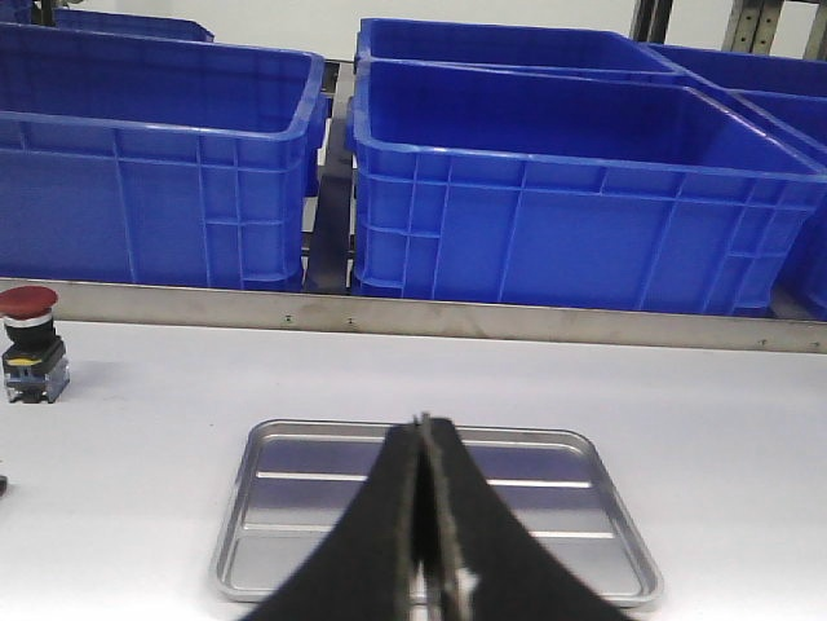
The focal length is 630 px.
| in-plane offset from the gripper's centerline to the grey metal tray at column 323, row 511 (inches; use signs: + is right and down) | -2, +7 |
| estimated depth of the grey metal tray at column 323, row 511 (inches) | 15 |
